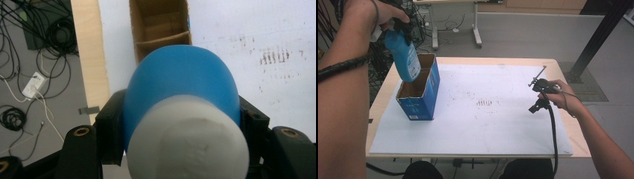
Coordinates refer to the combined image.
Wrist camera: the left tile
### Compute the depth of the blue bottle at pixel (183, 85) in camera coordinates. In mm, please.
72 mm

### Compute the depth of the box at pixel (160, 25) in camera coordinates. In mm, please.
431 mm

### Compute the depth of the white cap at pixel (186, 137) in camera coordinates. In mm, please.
53 mm

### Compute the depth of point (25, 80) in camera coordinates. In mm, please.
1205 mm

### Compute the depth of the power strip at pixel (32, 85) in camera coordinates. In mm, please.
1202 mm

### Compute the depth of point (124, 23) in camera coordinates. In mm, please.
447 mm

